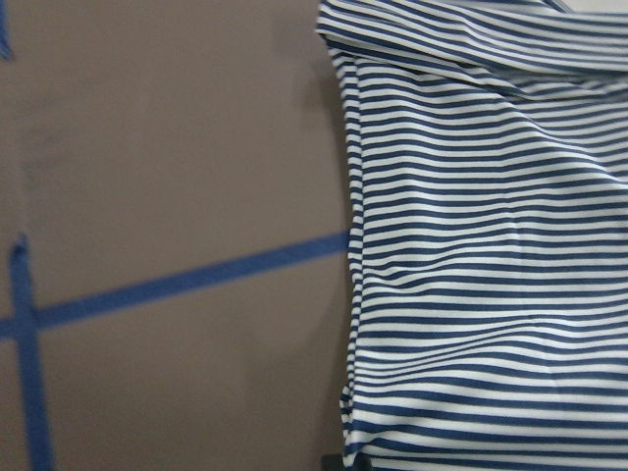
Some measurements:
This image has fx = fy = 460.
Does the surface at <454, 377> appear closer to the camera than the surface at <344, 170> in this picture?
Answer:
Yes
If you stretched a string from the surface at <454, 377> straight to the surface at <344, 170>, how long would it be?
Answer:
Just about 12.0 cm.
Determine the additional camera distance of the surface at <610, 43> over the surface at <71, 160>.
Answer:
4.6 cm.
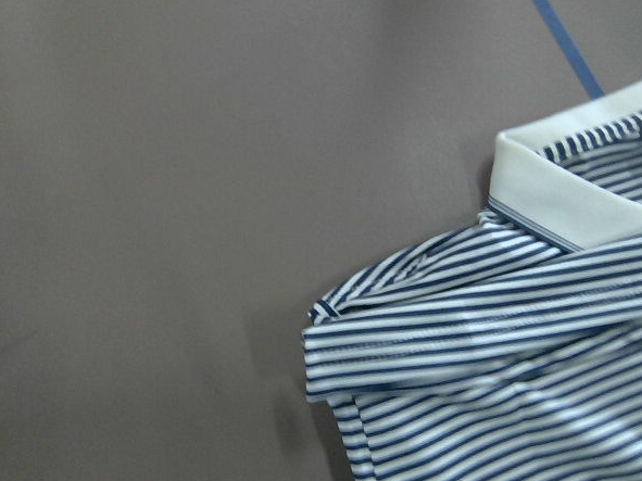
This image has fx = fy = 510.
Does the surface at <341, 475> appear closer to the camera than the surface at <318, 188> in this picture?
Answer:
Yes
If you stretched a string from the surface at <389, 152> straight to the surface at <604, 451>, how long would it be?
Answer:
Just about 18.6 cm.
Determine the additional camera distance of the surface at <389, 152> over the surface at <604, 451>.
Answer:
5.9 cm.
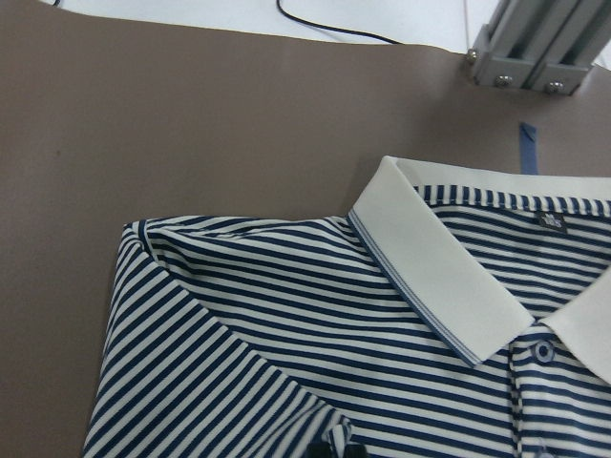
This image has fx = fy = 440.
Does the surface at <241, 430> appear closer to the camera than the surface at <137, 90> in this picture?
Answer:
Yes
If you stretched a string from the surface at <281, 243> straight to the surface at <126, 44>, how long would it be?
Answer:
Just about 19.0 cm.
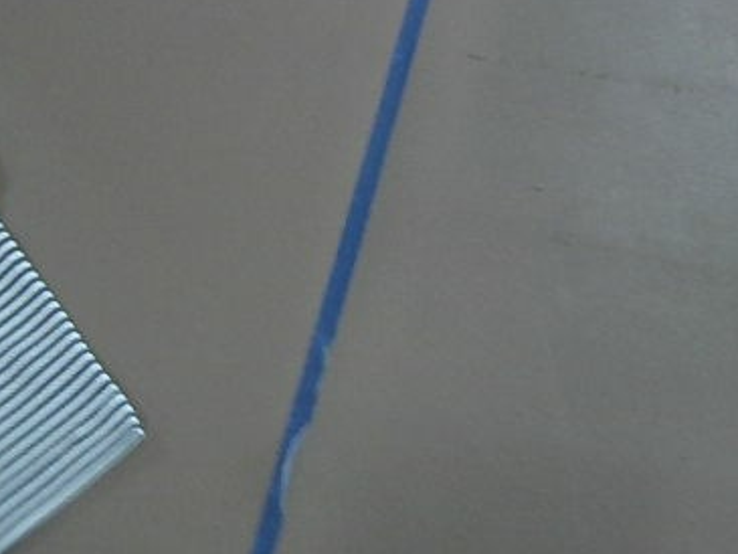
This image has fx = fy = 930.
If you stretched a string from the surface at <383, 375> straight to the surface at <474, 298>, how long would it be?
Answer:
Just about 5.0 cm.
